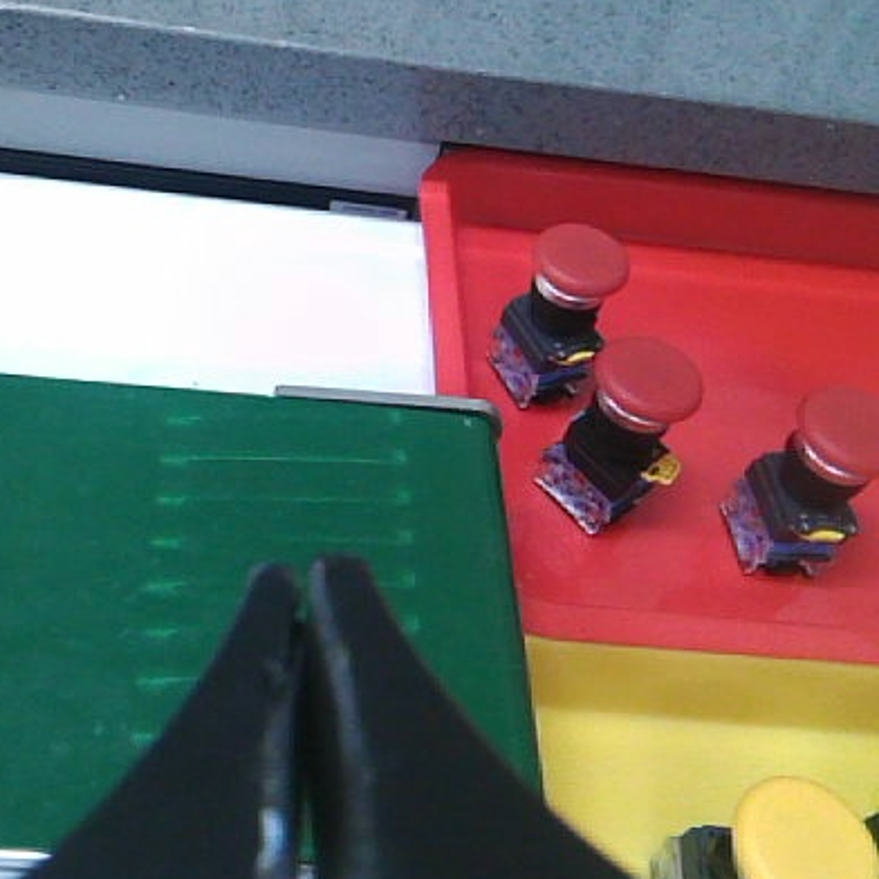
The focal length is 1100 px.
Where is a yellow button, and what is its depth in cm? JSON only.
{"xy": [808, 855], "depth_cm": 28.3}
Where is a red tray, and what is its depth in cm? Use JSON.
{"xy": [792, 292], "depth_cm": 53.8}
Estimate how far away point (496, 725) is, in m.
0.307
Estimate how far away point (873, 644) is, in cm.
37.9
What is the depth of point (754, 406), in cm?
48.5
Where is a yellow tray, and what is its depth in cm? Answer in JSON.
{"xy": [653, 736], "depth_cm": 37.9}
